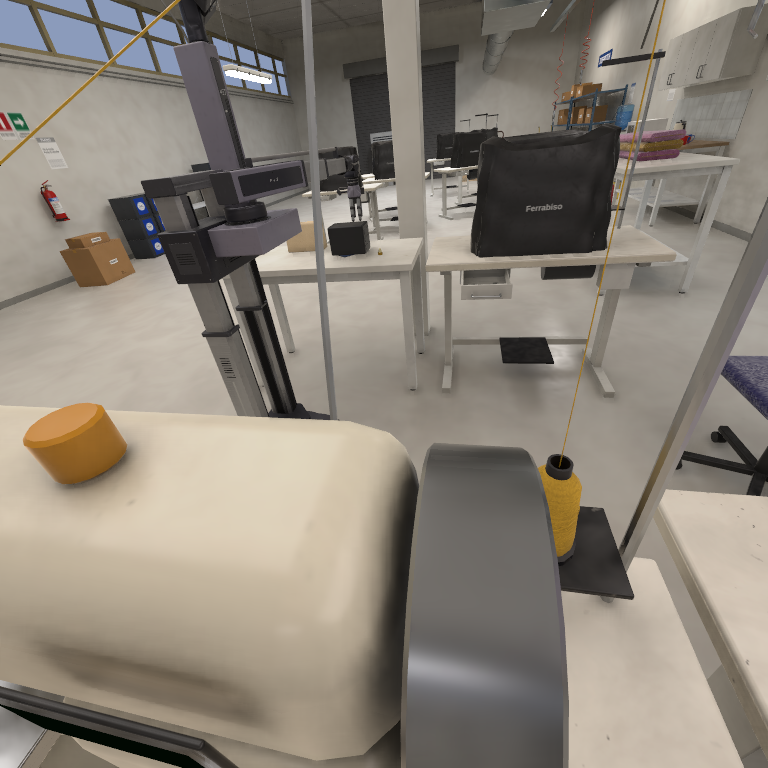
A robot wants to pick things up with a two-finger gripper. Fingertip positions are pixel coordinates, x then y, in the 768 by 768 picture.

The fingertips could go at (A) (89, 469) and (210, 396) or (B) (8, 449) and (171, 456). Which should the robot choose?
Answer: B

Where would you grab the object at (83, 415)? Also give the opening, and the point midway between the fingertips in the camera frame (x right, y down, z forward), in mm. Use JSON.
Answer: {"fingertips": [[8, 497], [151, 416]], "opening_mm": 47, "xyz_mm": [-108, 25, 135]}

